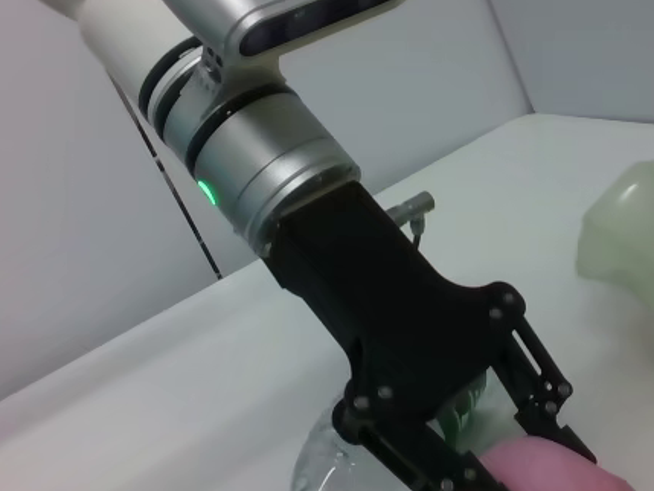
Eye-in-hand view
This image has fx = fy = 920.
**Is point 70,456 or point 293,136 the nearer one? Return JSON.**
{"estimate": "point 293,136"}

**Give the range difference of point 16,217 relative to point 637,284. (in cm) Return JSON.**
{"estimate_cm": 38.4}

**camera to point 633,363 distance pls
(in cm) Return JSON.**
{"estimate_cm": 45.8}

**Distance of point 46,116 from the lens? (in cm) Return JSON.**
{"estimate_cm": 82.3}

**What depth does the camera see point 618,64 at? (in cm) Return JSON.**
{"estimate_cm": 75.6}

